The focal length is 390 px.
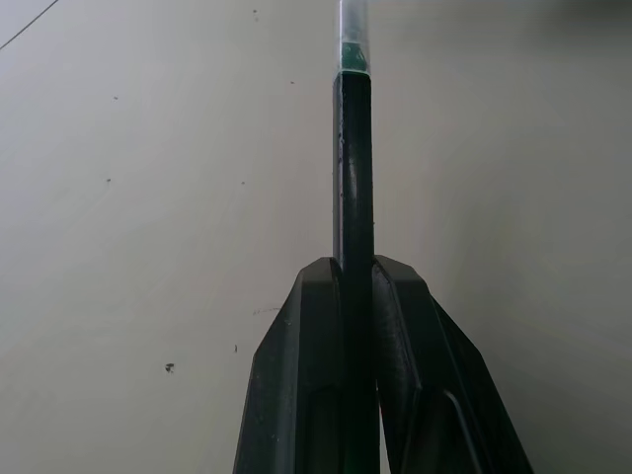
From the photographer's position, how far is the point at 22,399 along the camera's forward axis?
0.376ft

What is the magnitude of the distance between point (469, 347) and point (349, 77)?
0.068 m

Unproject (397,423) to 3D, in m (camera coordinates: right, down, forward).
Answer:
(0.014, 0.032, 0.067)

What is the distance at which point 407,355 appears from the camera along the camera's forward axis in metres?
0.063

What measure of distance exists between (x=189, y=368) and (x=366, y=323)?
0.060 metres

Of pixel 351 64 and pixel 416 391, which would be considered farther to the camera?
pixel 351 64

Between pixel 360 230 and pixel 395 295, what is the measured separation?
20mm

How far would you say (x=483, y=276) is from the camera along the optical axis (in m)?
0.108

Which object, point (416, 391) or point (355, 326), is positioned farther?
point (355, 326)

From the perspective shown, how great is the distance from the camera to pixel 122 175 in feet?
0.515

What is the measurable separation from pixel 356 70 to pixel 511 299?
0.236 feet

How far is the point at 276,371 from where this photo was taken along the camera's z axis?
0.063 m

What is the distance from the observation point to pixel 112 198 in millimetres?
151

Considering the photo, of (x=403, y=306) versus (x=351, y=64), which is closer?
(x=403, y=306)

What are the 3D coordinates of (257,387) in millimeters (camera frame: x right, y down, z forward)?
(-9, 24, 62)

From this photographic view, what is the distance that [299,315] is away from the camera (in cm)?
6.9

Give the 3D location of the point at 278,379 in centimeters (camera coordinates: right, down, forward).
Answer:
(-0.6, 2.2, 6.1)

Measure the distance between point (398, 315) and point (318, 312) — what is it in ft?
0.046

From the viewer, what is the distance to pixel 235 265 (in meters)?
0.128

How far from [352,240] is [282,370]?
0.113 feet

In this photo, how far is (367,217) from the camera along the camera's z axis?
0.088m
